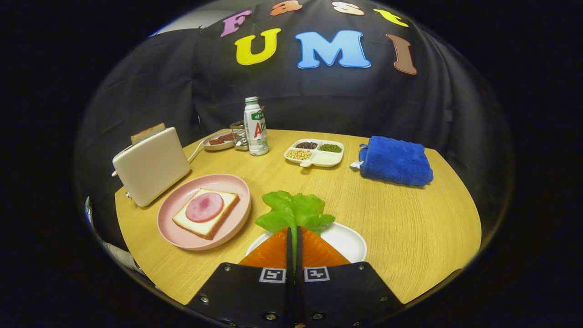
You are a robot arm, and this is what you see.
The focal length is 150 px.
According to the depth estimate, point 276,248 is 0.098m from the camera.
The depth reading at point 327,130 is 0.701m.
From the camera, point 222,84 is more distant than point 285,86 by 0.121m.
